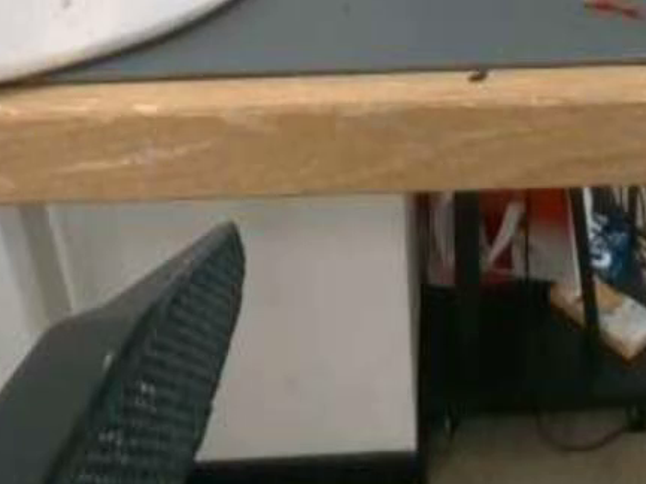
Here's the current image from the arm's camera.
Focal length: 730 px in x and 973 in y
**Could you estimate how far the spot at pixel [604, 386] is from the camera?**
1138 millimetres

**40 millimetres: is the spot at pixel [88, 438] farther than that from the camera? Reply YES or NO.**
YES

**Of the spot at pixel [351, 220] and the spot at pixel [531, 377], which one is farther from the camera?**
the spot at pixel [531, 377]

